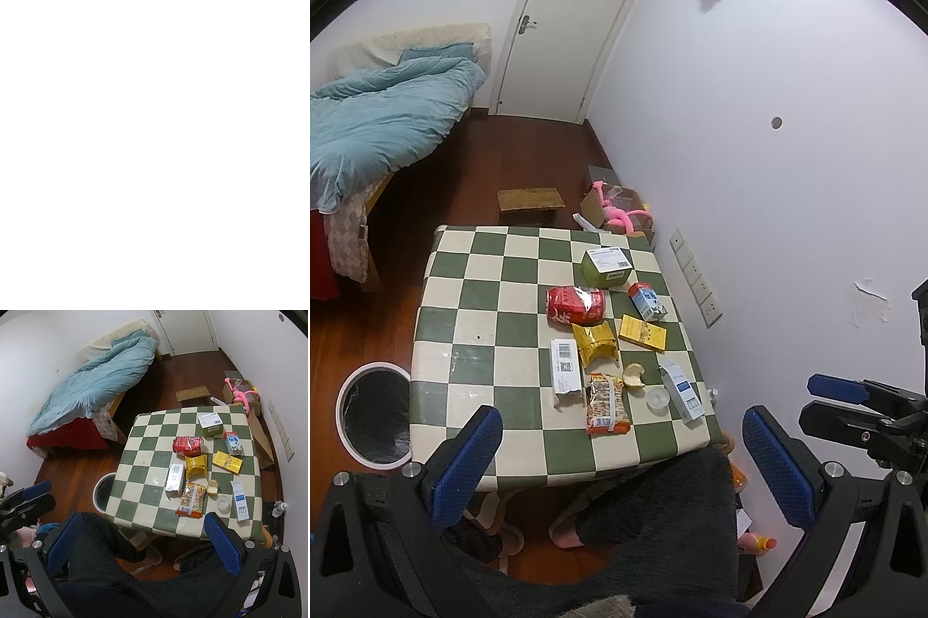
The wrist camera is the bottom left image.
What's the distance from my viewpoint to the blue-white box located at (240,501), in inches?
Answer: 13.8 in, roughly.
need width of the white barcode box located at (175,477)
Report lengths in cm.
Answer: Somewhere near 6.4 cm.
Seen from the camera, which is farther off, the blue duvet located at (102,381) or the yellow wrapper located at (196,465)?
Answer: The blue duvet, I'd say.
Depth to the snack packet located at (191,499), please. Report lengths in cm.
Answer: Its depth is about 42.4 cm.
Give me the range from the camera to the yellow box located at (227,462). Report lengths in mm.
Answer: Around 441 mm.
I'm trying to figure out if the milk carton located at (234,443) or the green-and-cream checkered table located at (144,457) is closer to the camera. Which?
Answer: That's the milk carton.
